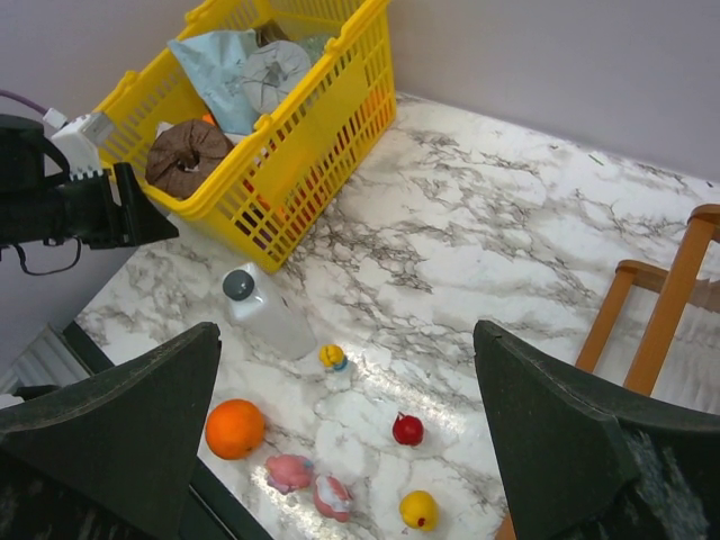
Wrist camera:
To fit around the dark cap, the fingers should spread 1.4 in.
The camera is separated from the dark cap by 20.2 in.
Measured from the camera, the orange ball is 21.6 in away.
